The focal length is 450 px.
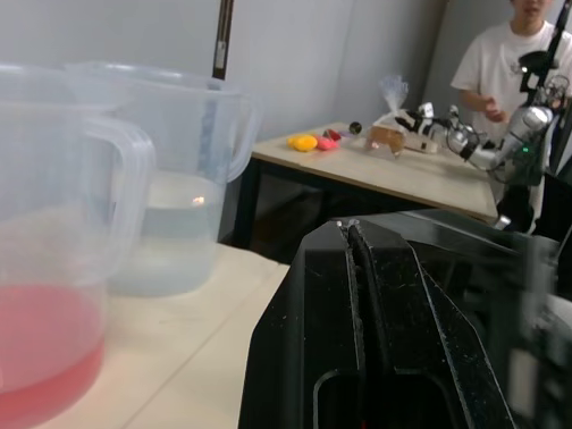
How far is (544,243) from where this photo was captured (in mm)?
145

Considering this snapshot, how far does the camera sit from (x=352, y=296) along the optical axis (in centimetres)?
6.7

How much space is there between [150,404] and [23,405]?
0.10 metres

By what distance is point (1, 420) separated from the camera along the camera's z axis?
0.35m

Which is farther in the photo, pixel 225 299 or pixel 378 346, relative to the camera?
pixel 225 299

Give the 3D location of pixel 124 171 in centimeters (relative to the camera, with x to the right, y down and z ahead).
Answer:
(-11.2, -3.0, 31.3)

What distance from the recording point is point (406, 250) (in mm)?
74

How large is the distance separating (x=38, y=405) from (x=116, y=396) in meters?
0.06

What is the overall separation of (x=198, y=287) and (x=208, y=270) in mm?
31

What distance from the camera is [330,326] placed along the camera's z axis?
0.06 metres

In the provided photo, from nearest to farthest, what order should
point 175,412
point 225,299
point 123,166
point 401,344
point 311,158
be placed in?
point 401,344 < point 123,166 < point 175,412 < point 225,299 < point 311,158

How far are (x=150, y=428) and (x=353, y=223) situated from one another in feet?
1.18

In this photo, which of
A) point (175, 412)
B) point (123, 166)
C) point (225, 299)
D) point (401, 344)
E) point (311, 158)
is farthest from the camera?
point (311, 158)

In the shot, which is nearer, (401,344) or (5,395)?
(401,344)

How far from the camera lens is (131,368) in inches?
17.33

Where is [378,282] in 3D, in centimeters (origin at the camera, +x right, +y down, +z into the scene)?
(1.4, 1.0, 6.8)

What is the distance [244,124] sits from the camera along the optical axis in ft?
2.13

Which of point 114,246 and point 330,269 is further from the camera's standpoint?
point 114,246

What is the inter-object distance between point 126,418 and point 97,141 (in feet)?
0.77

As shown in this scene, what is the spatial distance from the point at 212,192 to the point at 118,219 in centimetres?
25.2

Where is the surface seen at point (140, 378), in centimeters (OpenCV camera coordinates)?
(-13.7, 15.5, 42.9)

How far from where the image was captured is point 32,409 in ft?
1.17

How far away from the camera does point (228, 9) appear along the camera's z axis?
1.20 metres
